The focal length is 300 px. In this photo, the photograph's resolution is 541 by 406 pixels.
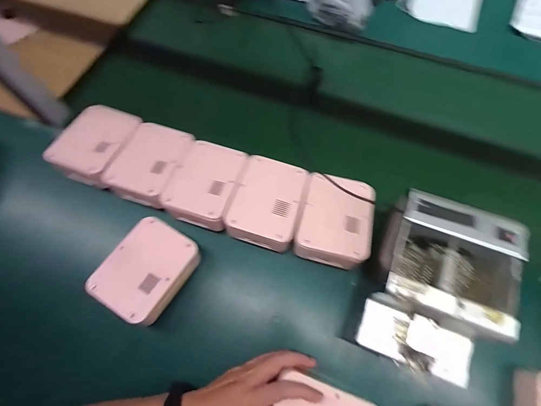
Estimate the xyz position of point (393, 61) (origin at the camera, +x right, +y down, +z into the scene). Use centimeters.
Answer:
(31.0, -35.6, 75.6)

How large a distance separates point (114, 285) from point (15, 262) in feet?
1.24

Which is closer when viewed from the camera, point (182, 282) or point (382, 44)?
point (182, 282)

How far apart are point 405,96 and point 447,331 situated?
638 millimetres

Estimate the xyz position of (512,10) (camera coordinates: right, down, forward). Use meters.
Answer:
(0.540, -0.431, 0.672)

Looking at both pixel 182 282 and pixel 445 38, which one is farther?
pixel 445 38

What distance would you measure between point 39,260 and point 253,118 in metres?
0.57

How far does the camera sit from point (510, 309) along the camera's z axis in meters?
0.30

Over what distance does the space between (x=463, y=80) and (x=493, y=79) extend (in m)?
0.06

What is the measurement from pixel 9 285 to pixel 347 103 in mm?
897

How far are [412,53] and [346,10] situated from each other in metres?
0.22

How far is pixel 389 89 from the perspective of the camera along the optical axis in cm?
79.0

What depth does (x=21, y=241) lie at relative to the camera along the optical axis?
1.940 feet

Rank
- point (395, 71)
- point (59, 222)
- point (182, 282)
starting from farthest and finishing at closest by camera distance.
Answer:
point (395, 71) > point (59, 222) > point (182, 282)

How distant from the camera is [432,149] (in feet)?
2.67

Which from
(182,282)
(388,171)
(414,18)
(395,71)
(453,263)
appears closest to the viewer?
(453,263)

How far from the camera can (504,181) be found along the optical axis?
2.402ft

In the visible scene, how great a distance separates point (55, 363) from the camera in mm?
785

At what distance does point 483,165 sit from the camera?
2.493 ft

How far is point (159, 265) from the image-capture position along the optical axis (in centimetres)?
42.5

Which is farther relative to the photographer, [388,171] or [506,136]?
[388,171]

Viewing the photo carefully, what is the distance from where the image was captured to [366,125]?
83.9 cm

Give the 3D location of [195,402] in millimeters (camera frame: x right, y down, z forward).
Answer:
(-88, 234, 352)
